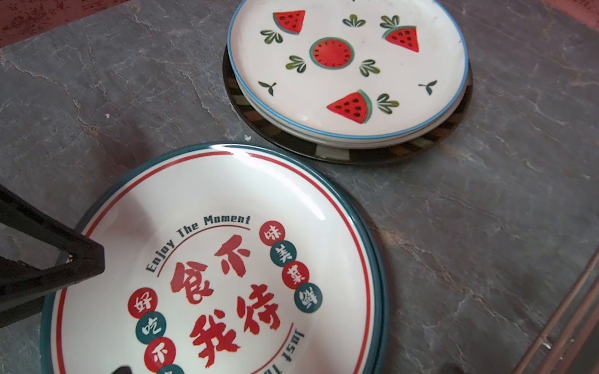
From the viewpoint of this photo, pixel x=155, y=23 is 36 cm away.
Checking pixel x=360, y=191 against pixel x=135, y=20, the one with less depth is pixel x=360, y=191.
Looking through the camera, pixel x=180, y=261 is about 21 cm away.
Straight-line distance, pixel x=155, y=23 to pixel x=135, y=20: 3 cm.
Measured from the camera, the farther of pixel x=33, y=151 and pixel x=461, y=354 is pixel x=33, y=151.
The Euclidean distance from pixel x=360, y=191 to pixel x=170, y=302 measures 16 cm.
